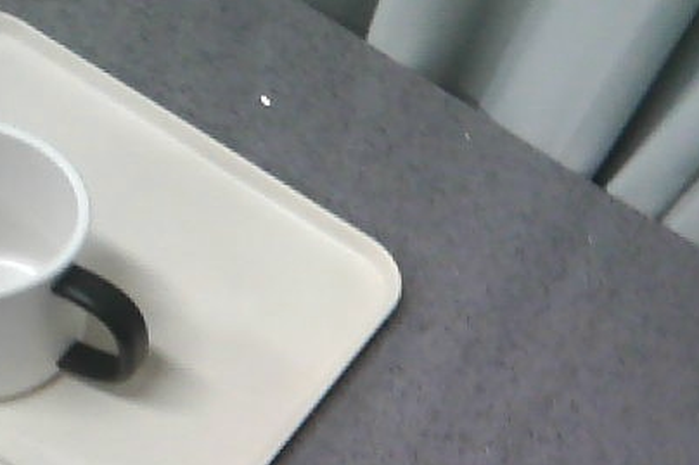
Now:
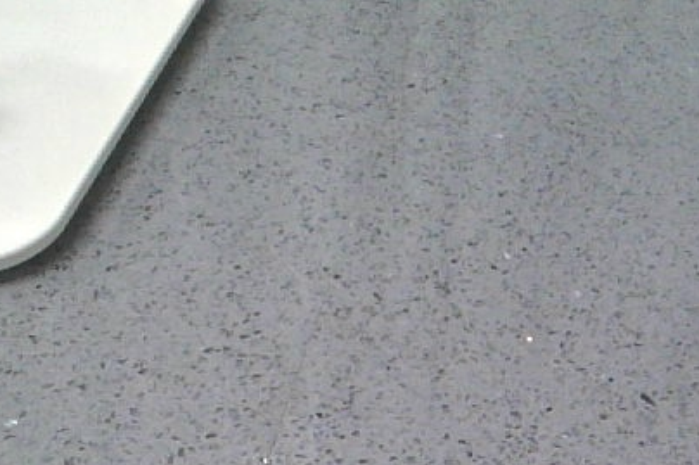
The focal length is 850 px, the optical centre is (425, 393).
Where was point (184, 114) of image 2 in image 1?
[341, 418]
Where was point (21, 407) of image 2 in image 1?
out of view
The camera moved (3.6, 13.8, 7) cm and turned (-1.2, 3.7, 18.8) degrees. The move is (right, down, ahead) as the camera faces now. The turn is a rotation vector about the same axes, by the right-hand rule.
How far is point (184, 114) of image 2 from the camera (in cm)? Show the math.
Match in image 1: (341, 418)
Lens distortion: small
With the camera's turn undone = (341, 418) rotated by (1.2, -3.7, -18.8) degrees = (296, 436)
Parallax in y = 436 - 114 = 322 px
Pixels from centre = 436 - 393 = 43 px
Depth = (focal length * move down - pixels from centre * move ahead) / parallax = (850 * 13.8 - 43 * 7) / 322 = (11730 - 301) / 322 = 11429 / 322 = 35.5 cm
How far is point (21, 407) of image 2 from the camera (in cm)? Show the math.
Match in image 1: out of view, so can't triangulate
Estimated depth ~ 26.8 cm
